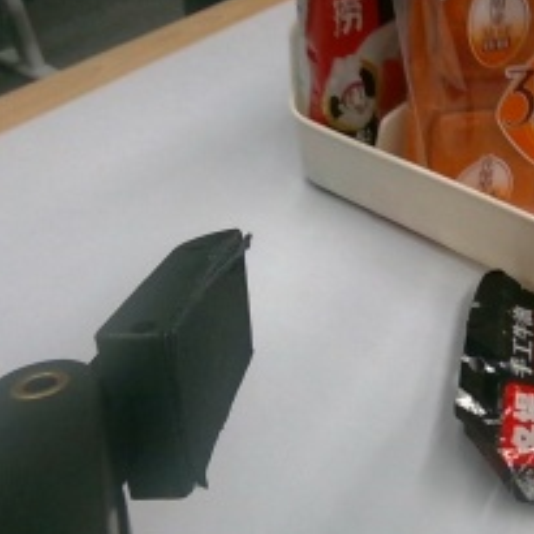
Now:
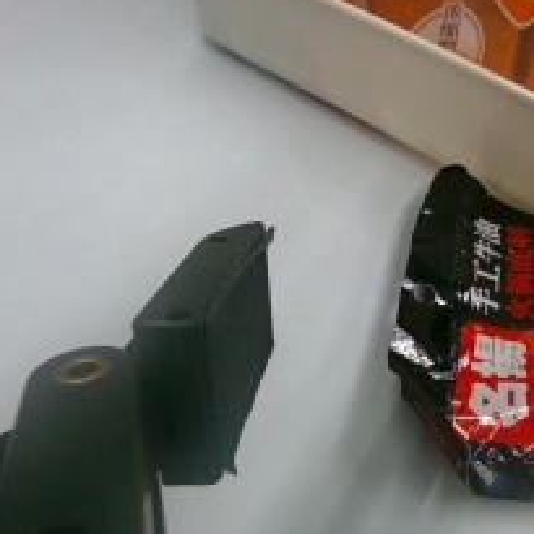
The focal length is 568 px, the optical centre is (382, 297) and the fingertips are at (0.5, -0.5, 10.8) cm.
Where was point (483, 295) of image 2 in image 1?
[520, 364]
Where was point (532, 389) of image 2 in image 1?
out of view
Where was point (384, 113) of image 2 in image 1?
[442, 232]
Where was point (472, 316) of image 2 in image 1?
[513, 379]
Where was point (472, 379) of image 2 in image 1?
[514, 423]
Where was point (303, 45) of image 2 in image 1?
[381, 188]
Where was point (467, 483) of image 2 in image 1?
[512, 494]
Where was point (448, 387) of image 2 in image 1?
[497, 429]
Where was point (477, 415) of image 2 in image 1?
[518, 447]
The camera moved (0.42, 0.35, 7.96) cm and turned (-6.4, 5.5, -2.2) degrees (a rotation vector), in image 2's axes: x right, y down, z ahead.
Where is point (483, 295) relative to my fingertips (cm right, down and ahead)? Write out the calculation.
Match in image 1: (520, 364)
Lens distortion: small
Corrected for the turn = (520, 364) rotated by (6.4, -5.5, 2.2) degrees = (461, 304)
Parallax in x = 461 - 483 = -22 px
Pixels from centre = 461 - 382 = 79 px
Depth = (focal length * move right - pixels from centre * move ahead) / parallax = (568 * 0.42 - 79 * 7.96) / (-22) = (238.56 - 628.84) / (-22) = -390.28 / (-22) = 17.7 cm
Right of the camera = (x - centre x) * depth / focal length = (483 - 382) * 17.7 / 568 = 3.1 cm
Down from the camera = (y - centre y) * depth / focal length = (295 - 297) * 17.7 / 568 = -0.1 cm
Offset = (right, down, depth) - fingertips = (3.1, -0.1, 17.7) - (0.5, -0.5, 10.8) = (2.6, 0.4, 6.9) cm
Would closing now pinch that exact spot? no
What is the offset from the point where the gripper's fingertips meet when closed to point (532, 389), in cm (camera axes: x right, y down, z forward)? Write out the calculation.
Match in image 1: out of view, so can't triangulate
Depth by eye: about 16.1 cm
Right of the camera = (x - centre x) * depth / focal length = (532 - 382) * 16.1 / 568 = 4.3 cm
Down from the camera = (y - centre y) * depth / focal length = (389 - 297) * 16.1 / 568 = 2.6 cm
Offset = (right, down, depth) - fingertips = (4.3, 2.6, 16.1) - (0.5, -0.5, 10.8) = (3.8, 3.1, 5.3) cm
Would closing now pinch that exact spot? no
